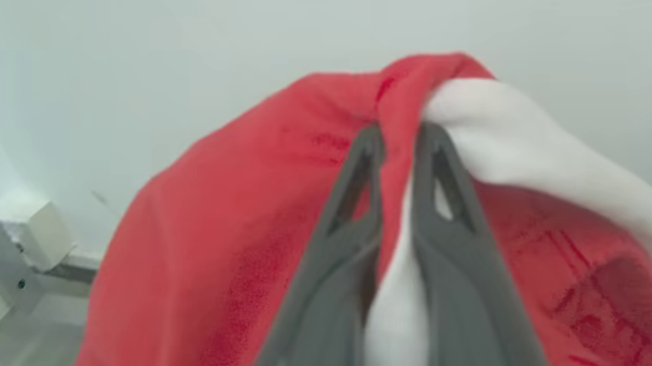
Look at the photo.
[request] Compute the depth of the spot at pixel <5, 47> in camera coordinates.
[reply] About 73.7 cm
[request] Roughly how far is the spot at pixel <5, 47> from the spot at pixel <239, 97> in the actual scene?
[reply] About 32.0 cm
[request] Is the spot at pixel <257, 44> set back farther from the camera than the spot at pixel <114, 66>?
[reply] Nope
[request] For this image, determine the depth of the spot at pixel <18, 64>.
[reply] About 74.2 cm
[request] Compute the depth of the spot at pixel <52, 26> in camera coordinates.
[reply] About 68.3 cm
